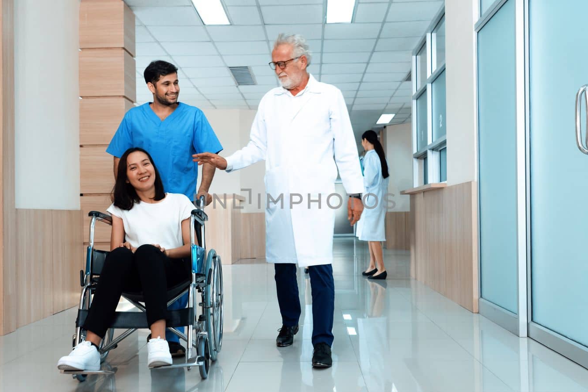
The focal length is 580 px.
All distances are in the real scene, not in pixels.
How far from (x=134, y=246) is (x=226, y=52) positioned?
465 cm

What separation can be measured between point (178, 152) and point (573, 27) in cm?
185

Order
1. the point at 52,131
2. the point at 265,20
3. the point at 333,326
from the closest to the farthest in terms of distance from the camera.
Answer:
the point at 333,326, the point at 52,131, the point at 265,20

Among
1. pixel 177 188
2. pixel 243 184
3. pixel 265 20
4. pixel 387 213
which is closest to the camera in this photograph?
pixel 177 188

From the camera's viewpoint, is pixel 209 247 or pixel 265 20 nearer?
pixel 265 20

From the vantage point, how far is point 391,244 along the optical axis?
1194cm

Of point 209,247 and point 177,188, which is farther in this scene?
point 209,247

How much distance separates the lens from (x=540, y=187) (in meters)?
2.93

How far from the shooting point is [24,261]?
3651 millimetres

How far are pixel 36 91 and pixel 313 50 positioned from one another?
3459mm

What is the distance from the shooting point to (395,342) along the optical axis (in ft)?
9.74

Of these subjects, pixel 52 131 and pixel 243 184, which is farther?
pixel 243 184

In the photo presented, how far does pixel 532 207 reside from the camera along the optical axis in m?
3.05

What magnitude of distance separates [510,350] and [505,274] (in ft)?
2.33

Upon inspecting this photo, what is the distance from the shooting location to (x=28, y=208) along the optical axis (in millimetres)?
3779

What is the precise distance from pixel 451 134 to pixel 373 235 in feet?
5.98

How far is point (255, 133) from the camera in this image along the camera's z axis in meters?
2.87

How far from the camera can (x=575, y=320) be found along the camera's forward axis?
8.28 feet

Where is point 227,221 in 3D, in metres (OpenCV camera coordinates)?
(-0.90, 0.35, 7.78)

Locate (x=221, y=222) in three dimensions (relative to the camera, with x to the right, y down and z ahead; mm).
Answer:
(-974, 356, 7778)

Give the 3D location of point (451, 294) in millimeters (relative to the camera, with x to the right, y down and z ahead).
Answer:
(1217, 763, 4440)

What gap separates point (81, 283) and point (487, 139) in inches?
104

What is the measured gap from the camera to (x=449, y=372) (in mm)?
2366
